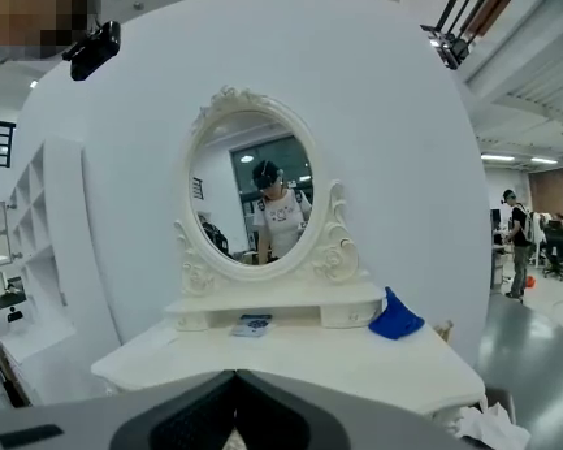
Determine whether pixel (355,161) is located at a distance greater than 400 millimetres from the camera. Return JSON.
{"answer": true}

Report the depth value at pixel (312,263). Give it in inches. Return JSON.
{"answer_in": 25.6}

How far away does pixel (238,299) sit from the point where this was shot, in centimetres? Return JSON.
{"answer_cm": 61.1}

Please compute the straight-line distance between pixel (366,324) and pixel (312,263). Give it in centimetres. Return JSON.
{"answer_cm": 24.9}

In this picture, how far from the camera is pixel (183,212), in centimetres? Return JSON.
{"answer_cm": 71.2}

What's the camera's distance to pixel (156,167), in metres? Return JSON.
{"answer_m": 0.764}

